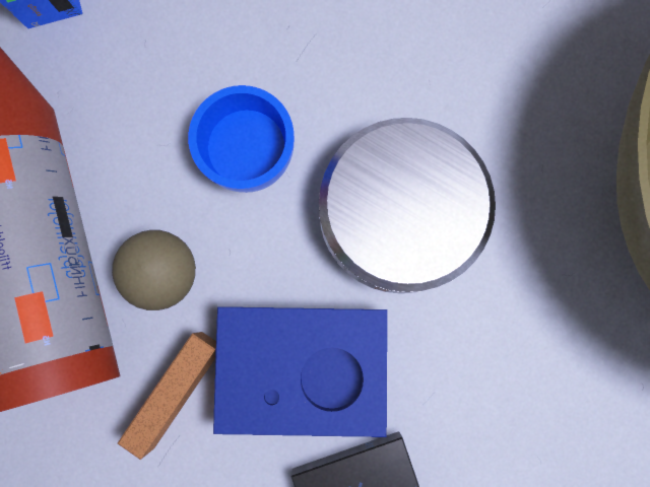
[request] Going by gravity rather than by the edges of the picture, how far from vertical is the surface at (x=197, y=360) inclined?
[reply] 89°.
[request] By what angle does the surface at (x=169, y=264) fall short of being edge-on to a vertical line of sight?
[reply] 55°.
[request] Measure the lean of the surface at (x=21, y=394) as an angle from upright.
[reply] 87°.
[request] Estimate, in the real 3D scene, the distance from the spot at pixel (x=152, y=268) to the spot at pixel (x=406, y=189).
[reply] 12.4 cm.
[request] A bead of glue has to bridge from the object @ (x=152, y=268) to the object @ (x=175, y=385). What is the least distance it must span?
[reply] 1.7 cm.
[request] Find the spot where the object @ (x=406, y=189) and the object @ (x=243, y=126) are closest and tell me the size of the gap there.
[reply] 1.9 cm.
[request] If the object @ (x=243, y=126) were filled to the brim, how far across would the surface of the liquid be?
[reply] 4.4 cm.
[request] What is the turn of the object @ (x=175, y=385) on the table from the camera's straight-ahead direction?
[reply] 34°.
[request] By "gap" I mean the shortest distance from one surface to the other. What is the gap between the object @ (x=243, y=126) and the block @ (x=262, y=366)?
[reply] 5.7 cm.
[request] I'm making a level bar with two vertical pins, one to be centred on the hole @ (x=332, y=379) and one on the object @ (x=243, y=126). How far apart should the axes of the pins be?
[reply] 12.5 cm.
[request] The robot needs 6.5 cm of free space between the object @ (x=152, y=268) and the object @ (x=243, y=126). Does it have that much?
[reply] No.
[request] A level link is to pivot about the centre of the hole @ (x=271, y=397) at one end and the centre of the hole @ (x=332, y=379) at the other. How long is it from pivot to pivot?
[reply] 2.9 cm.
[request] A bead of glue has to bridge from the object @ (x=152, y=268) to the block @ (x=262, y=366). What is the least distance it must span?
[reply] 1.8 cm.
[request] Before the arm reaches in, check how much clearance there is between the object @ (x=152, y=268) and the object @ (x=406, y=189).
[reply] 6.5 cm.
